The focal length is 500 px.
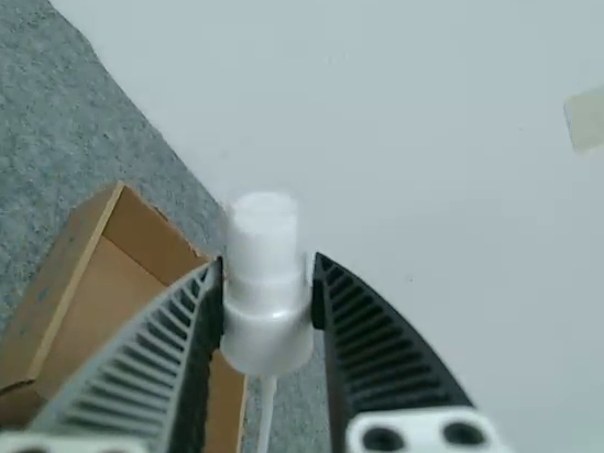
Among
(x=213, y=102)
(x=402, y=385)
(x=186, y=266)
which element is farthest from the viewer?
(x=213, y=102)

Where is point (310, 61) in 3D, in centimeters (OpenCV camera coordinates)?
(0.8, -15.9, 47.6)

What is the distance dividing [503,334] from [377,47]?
405 millimetres

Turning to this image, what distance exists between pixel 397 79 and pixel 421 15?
0.058m

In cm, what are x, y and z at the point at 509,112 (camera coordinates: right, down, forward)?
(19.8, -10.9, 48.4)

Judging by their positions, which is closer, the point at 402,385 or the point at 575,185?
the point at 402,385

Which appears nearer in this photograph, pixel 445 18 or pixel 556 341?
pixel 445 18

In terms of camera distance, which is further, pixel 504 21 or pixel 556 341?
pixel 556 341

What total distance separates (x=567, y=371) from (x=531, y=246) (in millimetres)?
202

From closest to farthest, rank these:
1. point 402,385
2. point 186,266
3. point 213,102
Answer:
point 402,385 < point 186,266 < point 213,102

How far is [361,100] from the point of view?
1.601 feet

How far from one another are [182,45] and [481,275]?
425 millimetres

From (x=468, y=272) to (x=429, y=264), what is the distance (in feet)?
0.150

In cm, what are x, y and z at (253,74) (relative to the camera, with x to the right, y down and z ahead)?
(-4.8, -15.1, 49.0)

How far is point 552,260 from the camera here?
1.903 feet

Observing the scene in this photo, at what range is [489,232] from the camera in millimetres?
570

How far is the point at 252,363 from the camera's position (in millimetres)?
130

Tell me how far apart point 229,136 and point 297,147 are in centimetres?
7.5

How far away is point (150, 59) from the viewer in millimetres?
490

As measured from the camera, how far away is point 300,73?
484 millimetres

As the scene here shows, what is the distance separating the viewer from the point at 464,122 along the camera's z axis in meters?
0.492

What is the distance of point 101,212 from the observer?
11.02 inches

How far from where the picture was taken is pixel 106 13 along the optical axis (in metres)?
0.459
